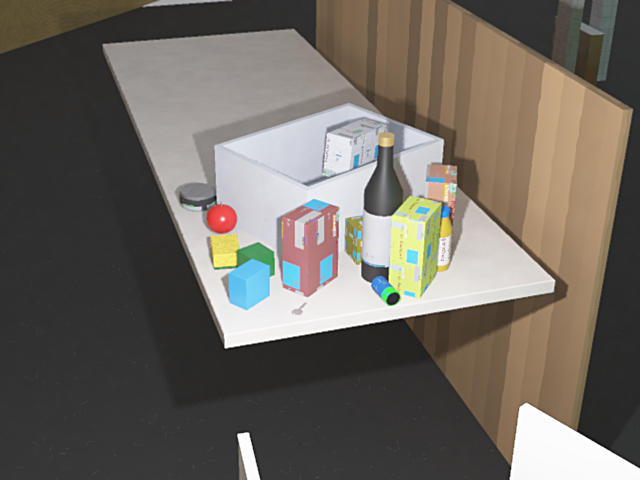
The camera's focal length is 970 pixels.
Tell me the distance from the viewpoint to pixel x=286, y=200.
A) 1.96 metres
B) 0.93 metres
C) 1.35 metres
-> A)
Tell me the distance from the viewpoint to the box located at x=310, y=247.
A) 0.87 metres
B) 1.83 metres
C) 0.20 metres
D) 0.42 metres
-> B)
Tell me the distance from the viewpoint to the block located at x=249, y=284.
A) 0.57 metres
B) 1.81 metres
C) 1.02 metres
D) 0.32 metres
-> B)
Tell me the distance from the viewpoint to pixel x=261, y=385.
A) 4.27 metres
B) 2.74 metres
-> B)
